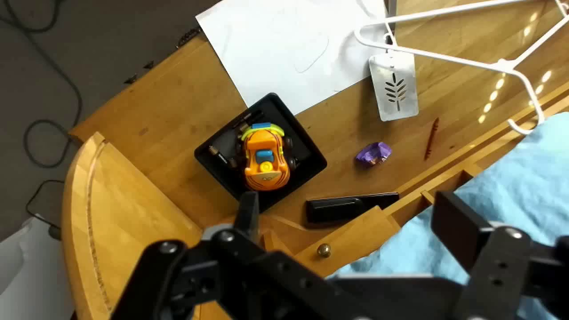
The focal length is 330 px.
Which one's nearer, the spot at <334, 246> or the spot at <412, 304>? Use a full sentence.
Answer: Comparing the spot at <334, 246> with the spot at <412, 304>, the nearer to the camera is the spot at <412, 304>.
How far into the scene is the drawer seen at <355, 239>, counting from the camera? Use a full sentence.
Answer: In camera coordinates, the drawer seen at <355, 239> has a depth of 0.491 metres.
What's nearer the camera in this picture, the black tray seen at <310, 156> or the round knob seen at <324, 250>? Use a full sentence.
Answer: Weighing the black tray seen at <310, 156> against the round knob seen at <324, 250> for camera distance, the nearer is the round knob.
Along the viewing direction, how far away is the wooden table seen at <173, 107>? Use a full sentence.
Answer: The camera sees the wooden table seen at <173, 107> at a depth of 0.551 metres.
If I'm looking through this camera, how far away is the spatula seen at <381, 89>? Use a full sentence.
Answer: The photo places the spatula seen at <381, 89> at a depth of 0.569 metres.
